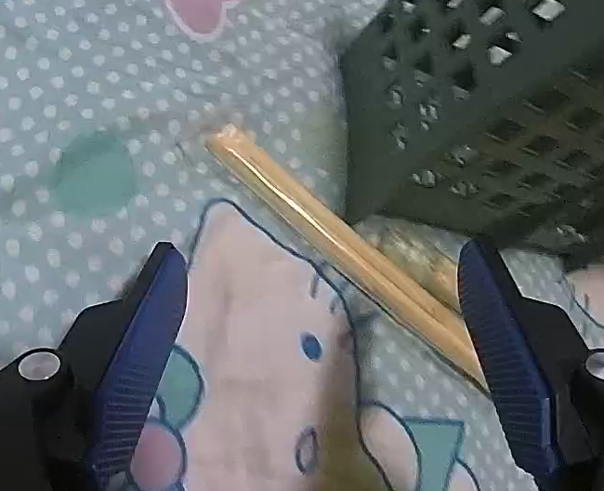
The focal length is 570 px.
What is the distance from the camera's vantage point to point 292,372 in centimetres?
14.0

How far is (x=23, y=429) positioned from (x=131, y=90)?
9.8cm

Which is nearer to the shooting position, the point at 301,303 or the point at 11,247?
the point at 11,247

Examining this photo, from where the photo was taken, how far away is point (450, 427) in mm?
158

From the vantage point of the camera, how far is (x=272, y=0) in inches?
7.01

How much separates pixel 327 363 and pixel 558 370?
7.3 centimetres

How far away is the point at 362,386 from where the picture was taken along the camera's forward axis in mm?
149

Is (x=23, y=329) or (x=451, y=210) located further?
(x=451, y=210)

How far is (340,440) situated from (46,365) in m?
0.08

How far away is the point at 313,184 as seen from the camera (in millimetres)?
163

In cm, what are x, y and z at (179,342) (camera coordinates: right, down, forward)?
(-2.8, 2.3, 12.8)

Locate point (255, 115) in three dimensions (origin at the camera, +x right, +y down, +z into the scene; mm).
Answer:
(-13, -37, 159)

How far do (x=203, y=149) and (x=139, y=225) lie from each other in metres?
0.03

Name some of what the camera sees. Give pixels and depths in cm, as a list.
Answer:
- dark green slotted utensil holder (576, 48): 9.9 cm

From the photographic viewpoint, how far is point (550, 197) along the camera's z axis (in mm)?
163

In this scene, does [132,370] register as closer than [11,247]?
Yes

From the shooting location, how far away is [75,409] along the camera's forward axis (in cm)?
7.7

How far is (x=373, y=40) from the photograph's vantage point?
175 mm
